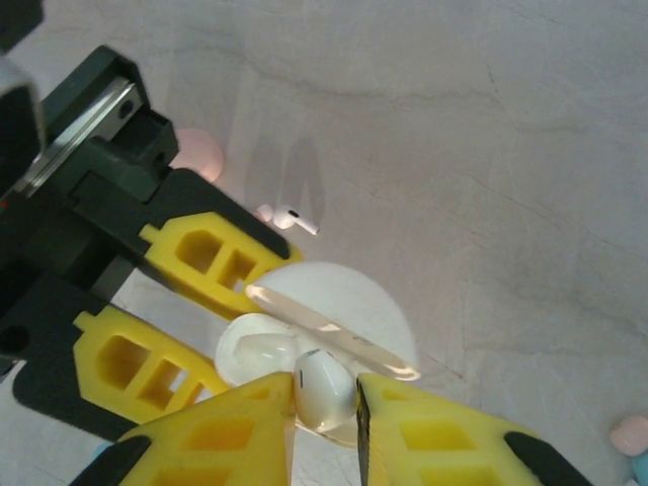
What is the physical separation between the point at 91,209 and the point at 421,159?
0.221 meters

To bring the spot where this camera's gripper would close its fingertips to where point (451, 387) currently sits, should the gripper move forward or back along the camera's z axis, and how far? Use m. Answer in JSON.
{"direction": "forward", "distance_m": 0.143}

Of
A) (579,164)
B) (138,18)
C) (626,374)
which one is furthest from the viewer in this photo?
(138,18)

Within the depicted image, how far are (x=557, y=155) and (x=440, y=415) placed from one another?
24.2 centimetres

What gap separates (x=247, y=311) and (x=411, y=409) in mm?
52

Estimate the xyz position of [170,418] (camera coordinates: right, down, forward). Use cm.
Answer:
(-2.6, 3.0, 6.9)

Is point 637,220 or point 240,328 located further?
point 637,220

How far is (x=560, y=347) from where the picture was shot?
229 millimetres

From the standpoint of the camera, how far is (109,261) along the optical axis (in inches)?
4.90

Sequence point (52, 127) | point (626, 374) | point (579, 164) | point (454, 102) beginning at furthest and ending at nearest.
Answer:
point (454, 102) → point (579, 164) → point (626, 374) → point (52, 127)

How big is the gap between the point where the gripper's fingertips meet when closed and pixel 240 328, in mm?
28

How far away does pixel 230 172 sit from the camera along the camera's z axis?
29.9 centimetres

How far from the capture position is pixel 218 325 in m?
0.274

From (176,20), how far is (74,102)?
299mm

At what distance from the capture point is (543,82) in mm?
266

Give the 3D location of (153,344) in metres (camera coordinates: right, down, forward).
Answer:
(-0.040, 0.024, 0.094)

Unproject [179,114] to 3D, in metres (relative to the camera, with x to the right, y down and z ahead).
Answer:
(-0.113, -0.105, 0.321)

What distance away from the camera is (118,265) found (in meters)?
0.130

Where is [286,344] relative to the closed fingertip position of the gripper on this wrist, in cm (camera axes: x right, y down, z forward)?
(-1.0, -0.9, 1.2)

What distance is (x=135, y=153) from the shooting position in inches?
4.70

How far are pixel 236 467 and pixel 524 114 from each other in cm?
28.1

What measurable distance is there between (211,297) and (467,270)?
19.0 centimetres

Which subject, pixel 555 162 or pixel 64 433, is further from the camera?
pixel 64 433

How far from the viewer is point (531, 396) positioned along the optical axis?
22.6 cm

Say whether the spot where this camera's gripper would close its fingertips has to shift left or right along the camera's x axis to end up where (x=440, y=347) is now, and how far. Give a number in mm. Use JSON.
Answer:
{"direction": "right", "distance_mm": 73}

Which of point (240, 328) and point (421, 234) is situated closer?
point (240, 328)

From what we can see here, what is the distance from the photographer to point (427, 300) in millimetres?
250
